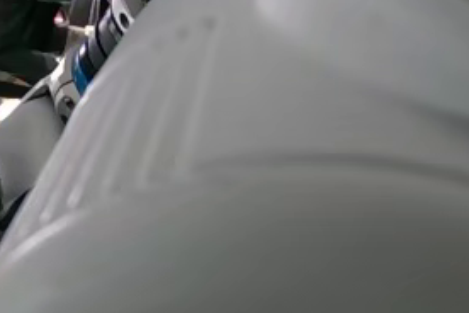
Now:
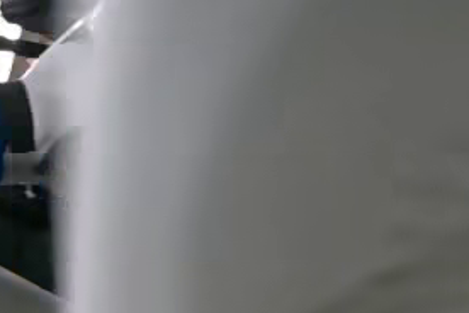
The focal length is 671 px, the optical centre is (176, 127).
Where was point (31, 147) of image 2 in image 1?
out of view
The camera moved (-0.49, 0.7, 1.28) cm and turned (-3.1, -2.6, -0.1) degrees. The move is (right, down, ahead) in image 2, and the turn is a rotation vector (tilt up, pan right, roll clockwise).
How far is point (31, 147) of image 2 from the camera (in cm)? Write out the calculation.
Match in image 1: out of view, so can't triangulate
Estimated depth ≈ 32.6 cm
